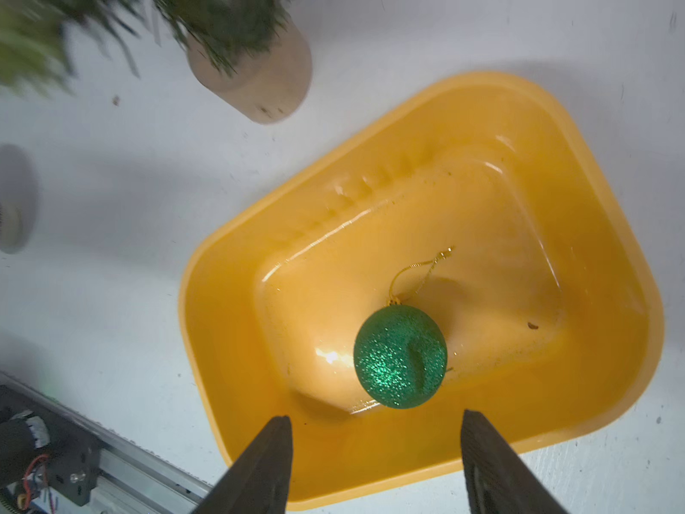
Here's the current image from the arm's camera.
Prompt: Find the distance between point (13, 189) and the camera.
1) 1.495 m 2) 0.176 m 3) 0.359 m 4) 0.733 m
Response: 3

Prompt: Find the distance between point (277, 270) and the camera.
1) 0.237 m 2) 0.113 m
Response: 1

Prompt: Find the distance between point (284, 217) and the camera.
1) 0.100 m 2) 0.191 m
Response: 2

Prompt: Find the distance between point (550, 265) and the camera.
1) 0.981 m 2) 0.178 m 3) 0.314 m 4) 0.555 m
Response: 2

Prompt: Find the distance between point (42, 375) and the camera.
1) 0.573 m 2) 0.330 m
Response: 2

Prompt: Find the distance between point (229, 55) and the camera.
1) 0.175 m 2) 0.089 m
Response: 1

